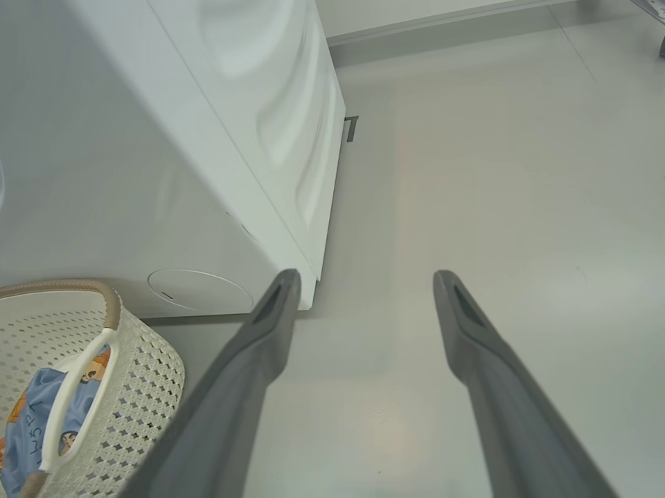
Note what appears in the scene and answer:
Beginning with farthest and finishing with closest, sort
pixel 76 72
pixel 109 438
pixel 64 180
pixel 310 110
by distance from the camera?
1. pixel 310 110
2. pixel 109 438
3. pixel 64 180
4. pixel 76 72

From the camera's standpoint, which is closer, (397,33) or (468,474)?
(468,474)

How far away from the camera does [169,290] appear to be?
400 millimetres

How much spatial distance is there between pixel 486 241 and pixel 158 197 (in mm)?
377

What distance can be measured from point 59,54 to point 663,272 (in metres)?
0.538

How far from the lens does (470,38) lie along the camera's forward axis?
84.8 centimetres

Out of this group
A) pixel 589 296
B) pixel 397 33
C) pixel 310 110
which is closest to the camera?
pixel 589 296

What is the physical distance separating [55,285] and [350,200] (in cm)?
40.8

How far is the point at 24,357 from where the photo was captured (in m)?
0.479

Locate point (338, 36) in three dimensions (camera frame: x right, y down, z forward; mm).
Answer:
(13, -503, 849)

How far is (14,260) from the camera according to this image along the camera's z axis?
0.367 metres

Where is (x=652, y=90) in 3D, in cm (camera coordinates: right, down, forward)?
(52.4, -26.3, 53.7)

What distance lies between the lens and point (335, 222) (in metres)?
0.561

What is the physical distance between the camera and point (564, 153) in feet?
1.656

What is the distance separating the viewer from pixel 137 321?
0.366 m

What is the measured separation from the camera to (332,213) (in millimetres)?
578

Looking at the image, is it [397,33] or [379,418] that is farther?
[397,33]

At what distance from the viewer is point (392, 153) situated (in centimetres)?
64.1

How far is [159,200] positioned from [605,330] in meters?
0.429

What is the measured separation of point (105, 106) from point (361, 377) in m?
0.325

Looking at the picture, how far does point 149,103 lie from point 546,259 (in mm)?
420

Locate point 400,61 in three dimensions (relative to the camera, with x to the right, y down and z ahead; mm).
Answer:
(169, -470, 891)

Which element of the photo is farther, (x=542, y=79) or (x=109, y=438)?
(x=542, y=79)
